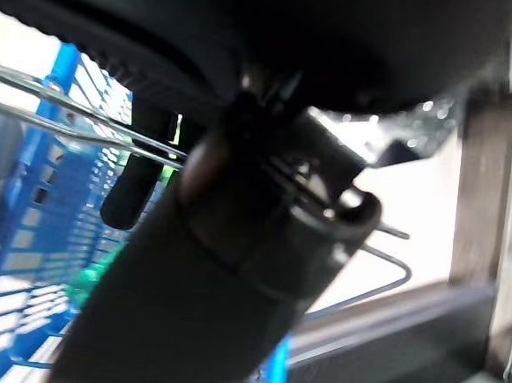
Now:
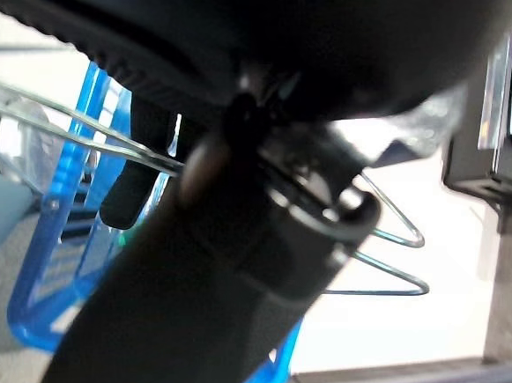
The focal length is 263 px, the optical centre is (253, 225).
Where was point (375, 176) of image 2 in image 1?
hidden
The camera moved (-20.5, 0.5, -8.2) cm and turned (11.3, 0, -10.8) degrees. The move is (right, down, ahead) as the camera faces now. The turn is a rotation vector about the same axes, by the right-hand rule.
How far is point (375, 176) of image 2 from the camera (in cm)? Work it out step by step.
Same point in image 1: hidden, so can't triangulate
Depth ≈ 72.8 cm
